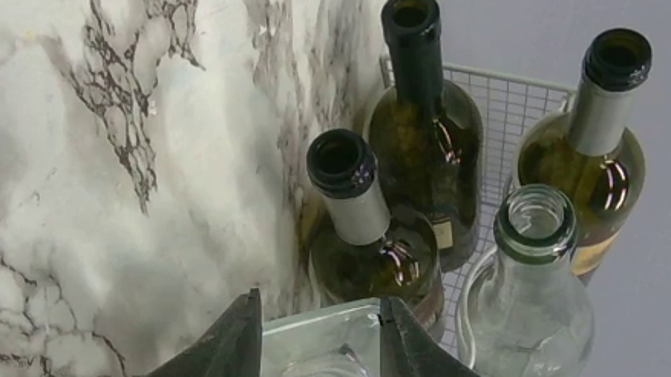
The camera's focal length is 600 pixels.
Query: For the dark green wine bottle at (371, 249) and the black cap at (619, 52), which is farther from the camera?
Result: Farther: the dark green wine bottle
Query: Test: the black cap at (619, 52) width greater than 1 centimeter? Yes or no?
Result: Yes
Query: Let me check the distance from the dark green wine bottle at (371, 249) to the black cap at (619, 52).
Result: That's roughly 15.1 centimeters.
